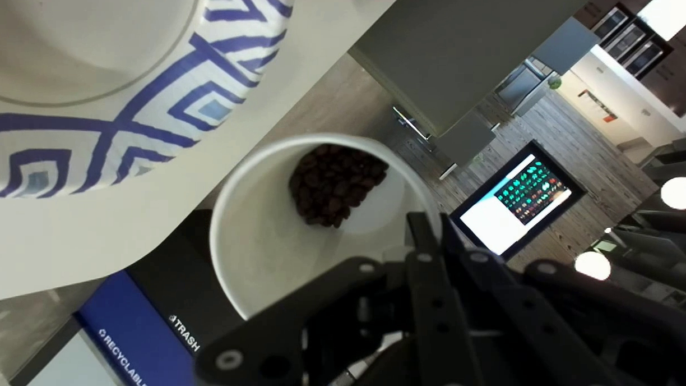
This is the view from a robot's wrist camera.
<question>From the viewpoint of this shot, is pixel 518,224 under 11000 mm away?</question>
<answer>Yes</answer>
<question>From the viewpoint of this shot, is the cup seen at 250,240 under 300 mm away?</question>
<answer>Yes</answer>
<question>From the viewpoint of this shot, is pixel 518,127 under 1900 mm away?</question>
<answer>No</answer>
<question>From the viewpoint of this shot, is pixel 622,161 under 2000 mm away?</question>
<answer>No</answer>
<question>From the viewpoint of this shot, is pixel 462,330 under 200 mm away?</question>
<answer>Yes</answer>
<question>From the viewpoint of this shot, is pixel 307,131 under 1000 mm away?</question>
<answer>No</answer>
